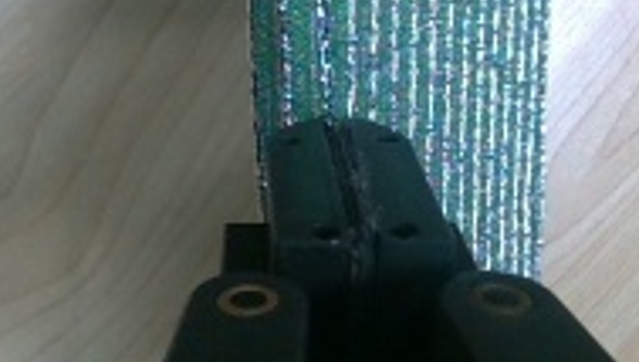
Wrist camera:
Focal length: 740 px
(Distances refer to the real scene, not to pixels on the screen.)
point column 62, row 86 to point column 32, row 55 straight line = 1 centimeter
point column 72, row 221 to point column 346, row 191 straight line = 11 centimeters
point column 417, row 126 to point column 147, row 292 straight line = 9 centimeters
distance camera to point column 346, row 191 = 9 centimeters
